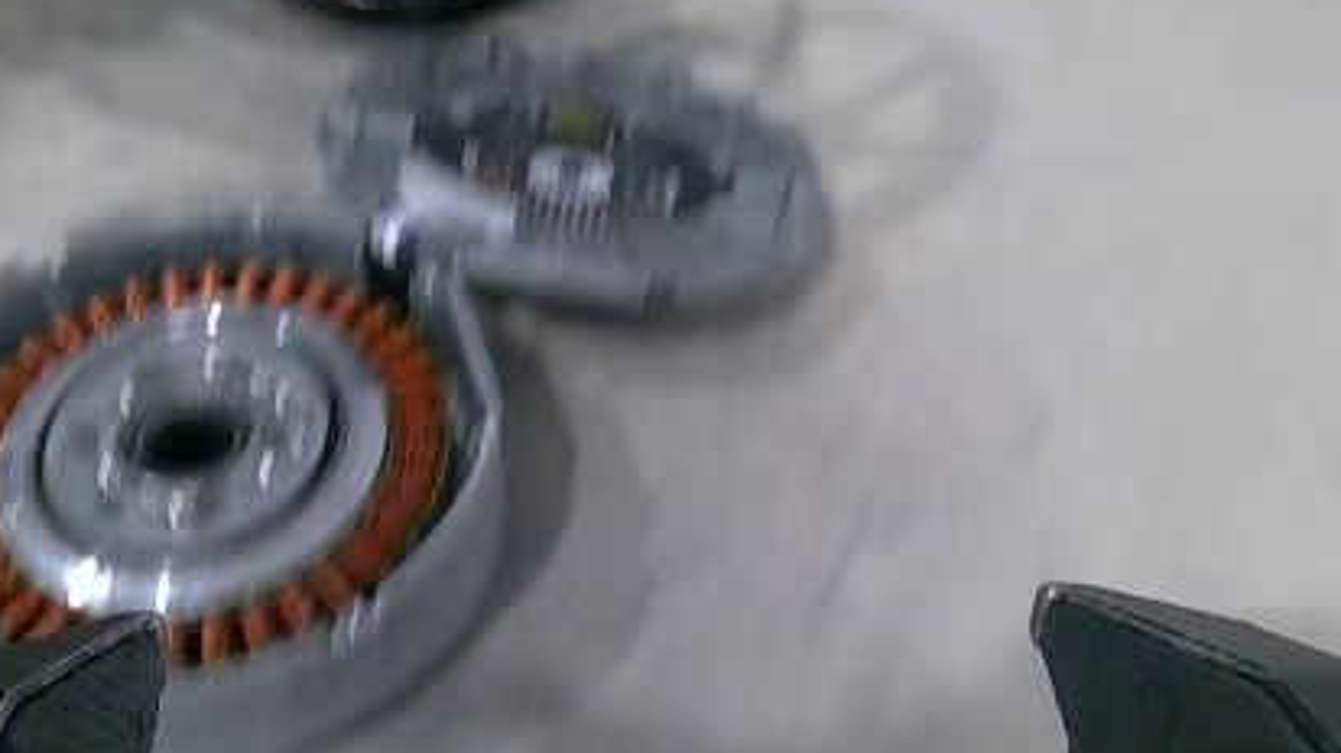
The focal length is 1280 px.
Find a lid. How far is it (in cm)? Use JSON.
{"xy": [592, 183], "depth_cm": 23.5}
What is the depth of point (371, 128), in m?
0.239
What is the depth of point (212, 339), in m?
0.207
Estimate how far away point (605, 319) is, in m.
0.229
